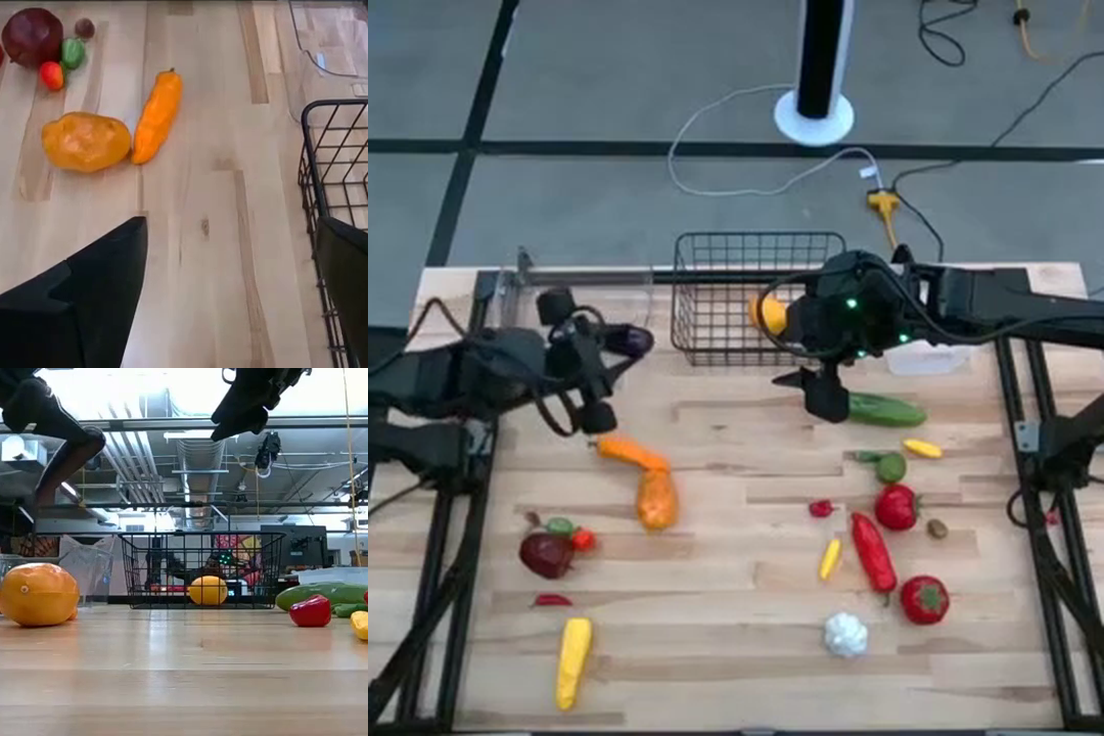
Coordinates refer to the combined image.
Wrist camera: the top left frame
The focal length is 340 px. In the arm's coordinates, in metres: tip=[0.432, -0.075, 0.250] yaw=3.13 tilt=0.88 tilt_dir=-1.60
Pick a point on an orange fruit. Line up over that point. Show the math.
Orange fruit: pixel (85, 141)
Spot straight below the gripper: (210, 324)
Error right in the image ≈ -0.133 m
Error up in the image ≈ 0.167 m
Image right, in the arm's axes = (cos(yaw), sin(yaw)) = (cos(3.13), sin(3.13)) = (-1.000, 0.012)
Image up, in the arm's axes = (-sin(yaw), cos(yaw)) = (-0.012, -1.000)
Move = error right · image right + error up · image up = -0.133 · (-1.000, 0.012) + 0.167 · (-0.012, -1.000) = (0.131, -0.169) m
Goal = tip + move = (0.432, -0.075) + (0.131, -0.169) = (0.563, -0.244) m
Distance to move = √(0.131² + (-0.169)²) = 0.214 m
Already lined up (within 0.02 m)? 0.214 ≥ 0.02, so no
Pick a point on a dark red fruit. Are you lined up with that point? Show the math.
Dark red fruit: pixel (33, 37)
Spot straight below the gripper: (210, 324)
Error right in the image ≈ -0.222 m
Error up in the image ≈ 0.314 m
Image right, in the arm's axes = (cos(yaw), sin(yaw)) = (cos(3.13), sin(3.13)) = (-1.000, 0.012)
Image up, in the arm's axes = (-sin(yaw), cos(yaw)) = (-0.012, -1.000)
Move = error right · image right + error up · image up = -0.222 · (-1.000, 0.012) + 0.314 · (-0.012, -1.000) = (0.218, -0.317) m
Goal = tip + move = (0.432, -0.075) + (0.218, -0.317) = (0.650, -0.392) m
Distance to move = √(0.218² + (-0.317)²) = 0.385 m
Lined up (within 0.02 m)? 0.385 ≥ 0.02, so no
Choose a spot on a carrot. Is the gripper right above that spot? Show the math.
Carrot: pixel (156, 114)
Spot straight below the gripper: (210, 324)
Error right in the image ≈ -0.065 m
Error up in the image ≈ 0.220 m
Image right, in the arm's axes = (cos(yaw), sin(yaw)) = (cos(3.13), sin(3.13)) = (-1.000, 0.012)
Image up, in the arm's axes = (-sin(yaw), cos(yaw)) = (-0.012, -1.000)
Move = error right · image right + error up · image up = -0.065 · (-1.000, 0.012) + 0.220 · (-0.012, -1.000) = (0.062, -0.221) m
Goal = tip + move = (0.432, -0.075) + (0.062, -0.221) = (0.494, -0.296) m
Distance to move = √(0.062² + (-0.221)²) = 0.230 m
Lined up (within 0.02 m)? 0.230 ≥ 0.02, so no
